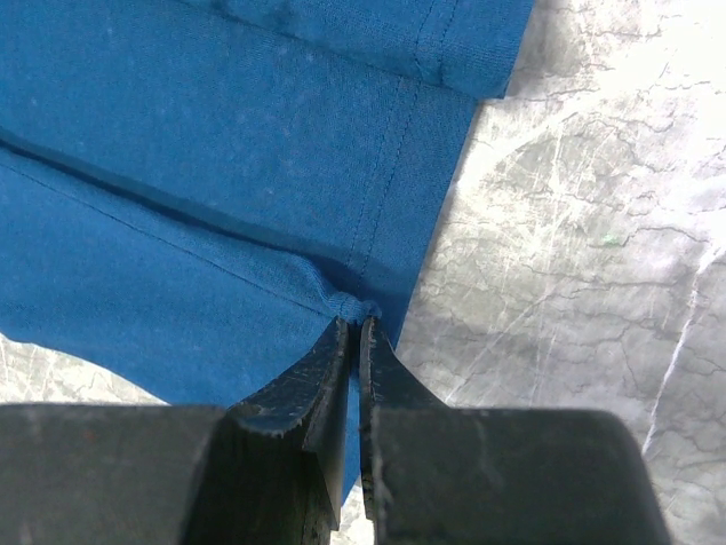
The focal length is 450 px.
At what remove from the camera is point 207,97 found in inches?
6.41

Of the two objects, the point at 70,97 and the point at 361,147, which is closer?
the point at 361,147

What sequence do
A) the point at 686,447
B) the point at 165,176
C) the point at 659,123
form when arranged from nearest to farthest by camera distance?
the point at 659,123, the point at 686,447, the point at 165,176

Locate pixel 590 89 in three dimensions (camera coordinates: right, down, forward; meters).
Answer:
(0.065, -0.052, 0.126)

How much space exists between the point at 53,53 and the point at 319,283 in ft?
0.460

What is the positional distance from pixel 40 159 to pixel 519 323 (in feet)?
0.681

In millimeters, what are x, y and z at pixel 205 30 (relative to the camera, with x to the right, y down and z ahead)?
(-55, -84, 156)

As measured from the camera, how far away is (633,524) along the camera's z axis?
2.8cm

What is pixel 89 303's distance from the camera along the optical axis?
0.672 ft

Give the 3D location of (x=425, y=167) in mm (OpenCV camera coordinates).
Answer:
(20, -34, 145)

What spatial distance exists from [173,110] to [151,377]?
0.386 feet

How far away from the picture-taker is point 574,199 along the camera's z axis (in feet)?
0.443

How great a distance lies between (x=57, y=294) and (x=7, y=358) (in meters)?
0.068

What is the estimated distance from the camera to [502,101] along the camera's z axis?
0.439ft

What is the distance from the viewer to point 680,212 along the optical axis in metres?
0.127

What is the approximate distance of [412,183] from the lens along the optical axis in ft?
0.483

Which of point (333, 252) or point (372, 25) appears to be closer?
point (372, 25)

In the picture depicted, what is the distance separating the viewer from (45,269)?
209 millimetres

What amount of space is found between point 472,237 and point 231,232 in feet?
0.300

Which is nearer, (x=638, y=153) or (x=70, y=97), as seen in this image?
(x=638, y=153)

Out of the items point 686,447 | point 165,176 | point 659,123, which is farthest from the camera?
point 165,176

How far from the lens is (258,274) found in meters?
0.171
